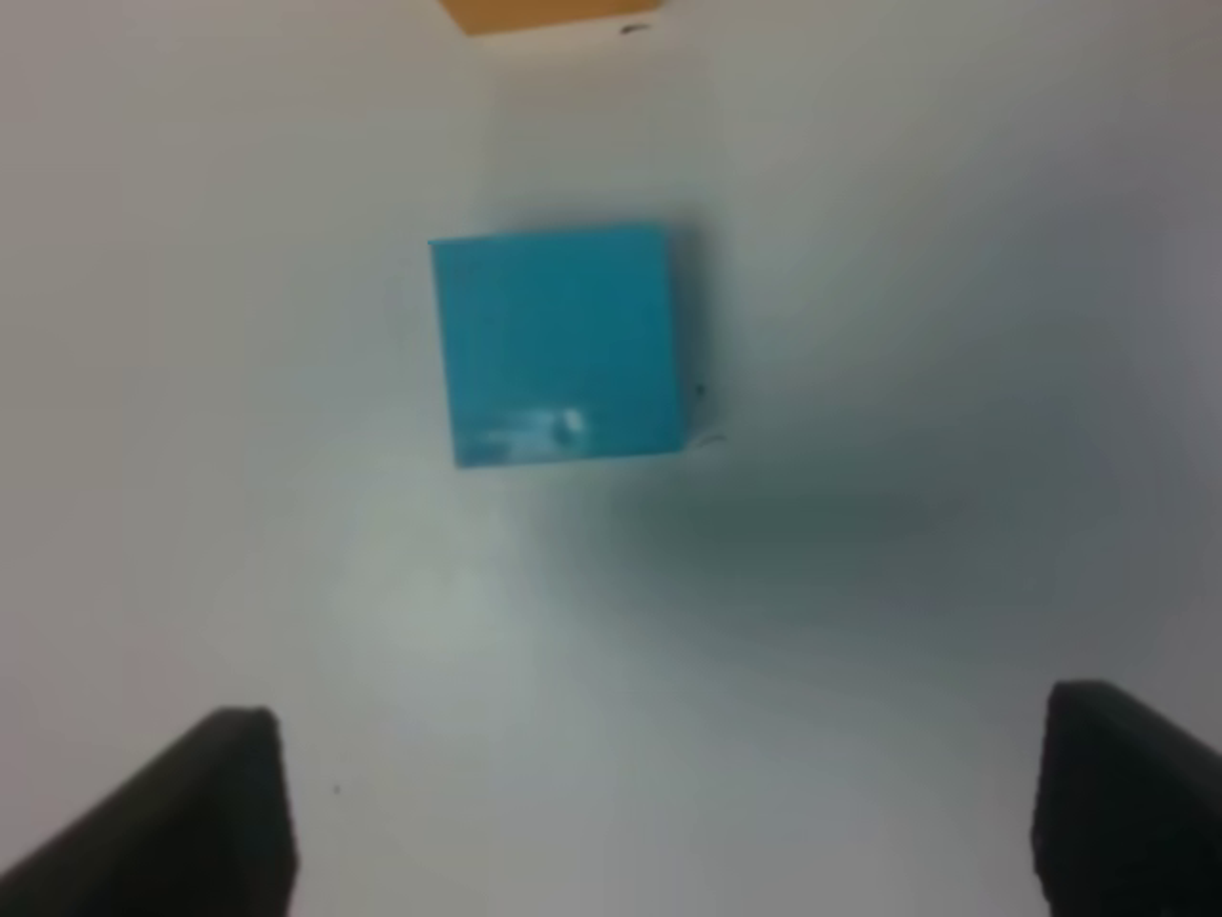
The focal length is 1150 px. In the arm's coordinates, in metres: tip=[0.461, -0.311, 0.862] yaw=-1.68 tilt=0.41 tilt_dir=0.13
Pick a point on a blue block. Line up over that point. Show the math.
Blue block: pixel (558, 323)
Where the gripper would land: (684, 620)
Error right in the picture ≈ -0.020 m
Error up in the picture ≈ 0.055 m
Picture right, in the arm's axes = (cos(yaw), sin(yaw)) = (cos(-1.68), sin(-1.68)) = (-0.109, -0.994)
Picture up, in the arm's axes = (-sin(yaw), cos(yaw)) = (0.994, -0.109)
Move = error right × picture right + error up × picture up = -0.020 × (-0.109, -0.994) + 0.055 × (0.994, -0.109) = (0.057, 0.014) m
Target = tip + move = (0.461, -0.311) + (0.057, 0.014) = (0.518, -0.297) m
Distance to move = √(0.057² + 0.014²) = 0.059 m
Lined up before moving (within 0.02 m)? 0.059 ≥ 0.02, so no
